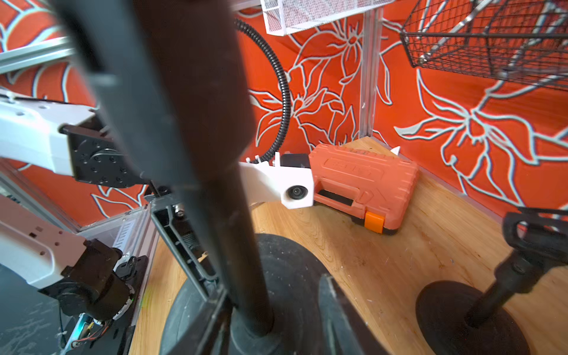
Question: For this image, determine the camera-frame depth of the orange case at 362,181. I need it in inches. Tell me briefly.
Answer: Maybe 17.9 inches.

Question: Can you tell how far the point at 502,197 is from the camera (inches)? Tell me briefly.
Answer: 15.5 inches, roughly.

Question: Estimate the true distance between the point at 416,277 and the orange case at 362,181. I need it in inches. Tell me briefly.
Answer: approx 7.6 inches

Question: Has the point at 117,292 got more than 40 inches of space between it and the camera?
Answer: No.

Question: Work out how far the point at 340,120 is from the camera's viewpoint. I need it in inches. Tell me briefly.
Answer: 27.9 inches, roughly.

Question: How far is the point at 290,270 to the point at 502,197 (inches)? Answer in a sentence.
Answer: It's about 20.2 inches.

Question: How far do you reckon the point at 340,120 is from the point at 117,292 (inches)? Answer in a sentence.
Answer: It's about 28.9 inches.

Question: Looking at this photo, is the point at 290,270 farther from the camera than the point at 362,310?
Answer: No.

